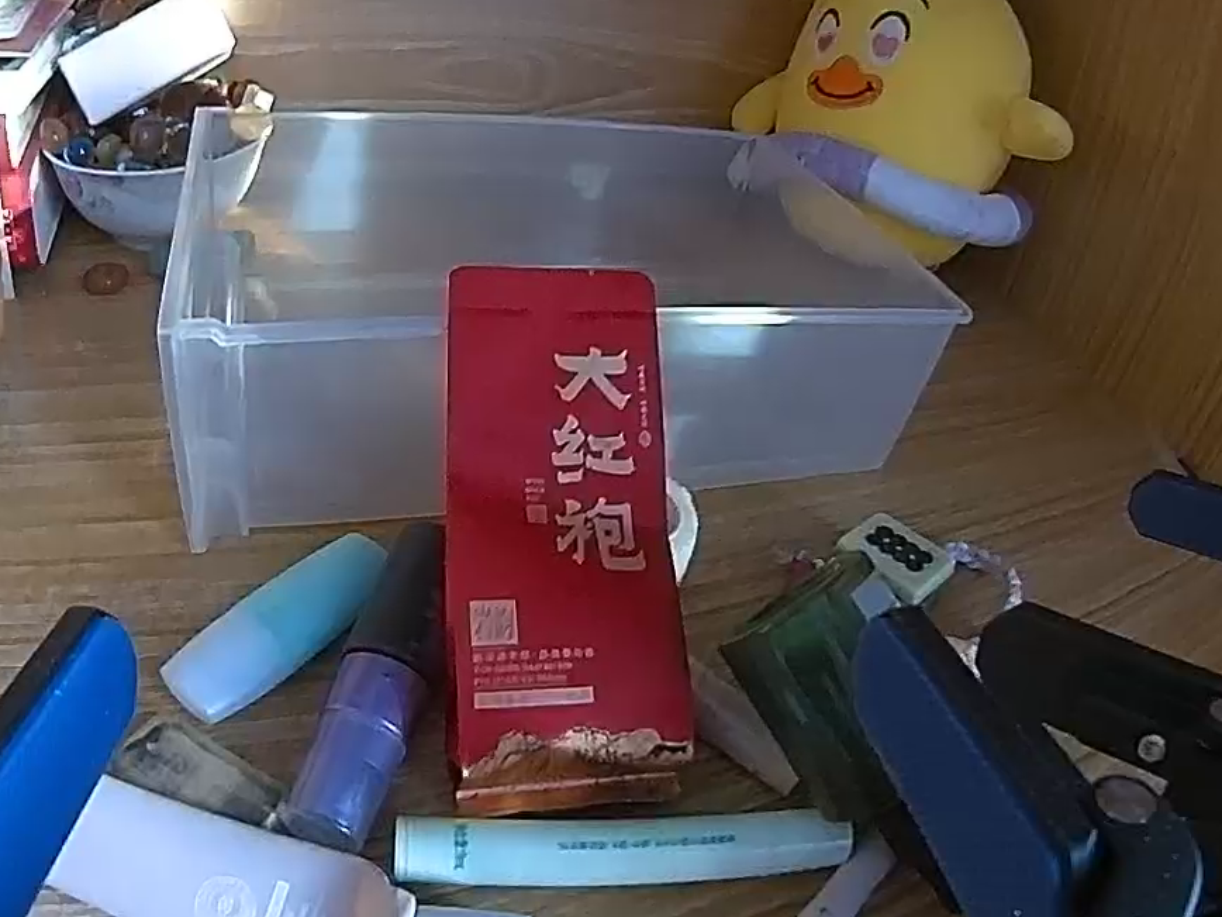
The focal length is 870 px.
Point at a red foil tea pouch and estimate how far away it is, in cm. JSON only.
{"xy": [563, 531], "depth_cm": 19.1}
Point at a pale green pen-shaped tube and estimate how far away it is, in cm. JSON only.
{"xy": [610, 848], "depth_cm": 16.8}
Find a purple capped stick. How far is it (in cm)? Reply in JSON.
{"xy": [370, 714], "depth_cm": 18.2}
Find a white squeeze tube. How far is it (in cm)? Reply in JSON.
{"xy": [272, 912], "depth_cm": 14.3}
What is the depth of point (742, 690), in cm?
20.7
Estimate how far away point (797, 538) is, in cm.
27.2
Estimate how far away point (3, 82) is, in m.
0.288
